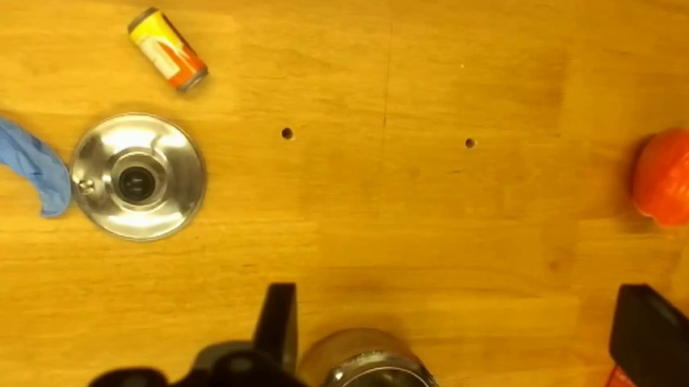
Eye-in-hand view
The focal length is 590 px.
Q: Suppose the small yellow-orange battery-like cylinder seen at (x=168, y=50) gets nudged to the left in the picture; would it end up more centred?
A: No.
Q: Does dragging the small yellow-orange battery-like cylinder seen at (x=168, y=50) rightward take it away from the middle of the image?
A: No.
